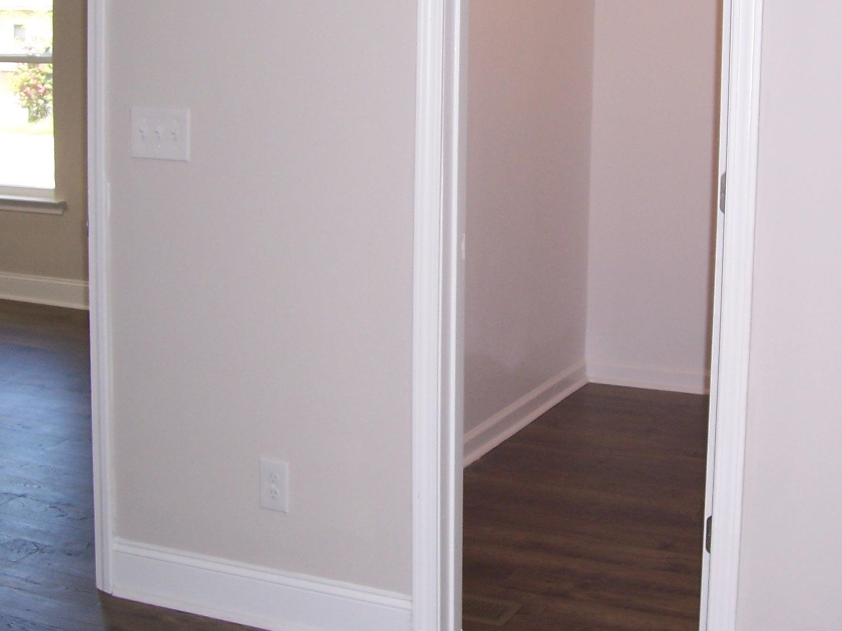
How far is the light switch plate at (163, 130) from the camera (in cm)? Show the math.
Endpoints: (131, 134), (189, 134)
True size ≈ 13.9 cm
Apparent size = 189 - 131 = 58 px
Focal length ≈ 1280 px
Distance from the camera = focal length · true size / apparent size = 1280 · 13.9 / 58 = 306.8 cm
